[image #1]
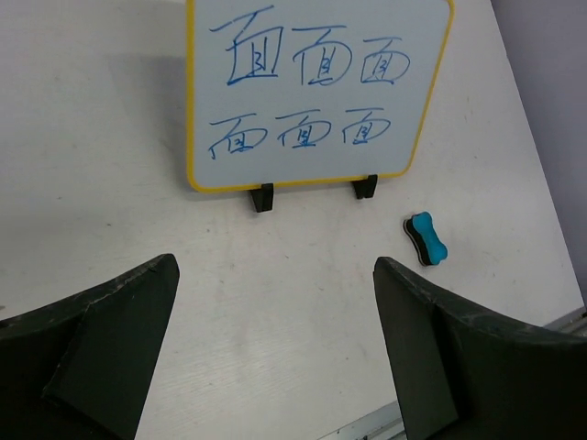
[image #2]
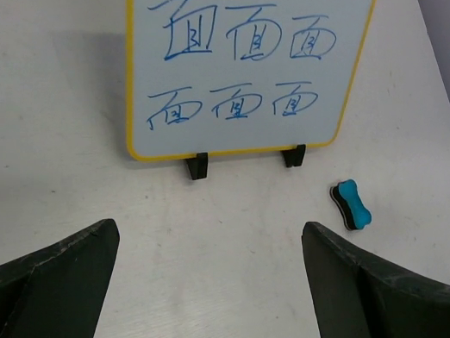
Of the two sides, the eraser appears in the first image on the right.
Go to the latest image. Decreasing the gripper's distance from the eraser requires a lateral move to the right.
